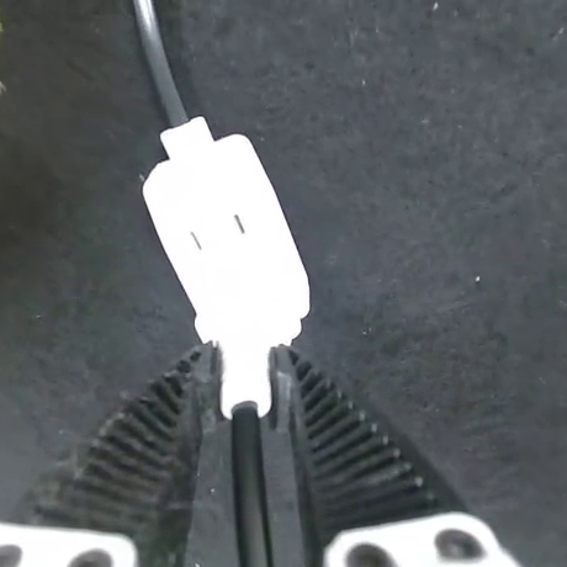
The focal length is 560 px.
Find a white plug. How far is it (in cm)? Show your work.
Location: (212, 203)
Opposite edges: (184, 125), (268, 354)
Apparent size = √((268 - 184)² + (354 - 125)²) = 244 px
Actual size ≈ 6.1 cm
Depth = focal length · actual size / apparent size = 560 · 6.1 / 244 = 14.0 cm
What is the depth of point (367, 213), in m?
0.151
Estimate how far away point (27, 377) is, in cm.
17.9
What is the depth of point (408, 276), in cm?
15.9
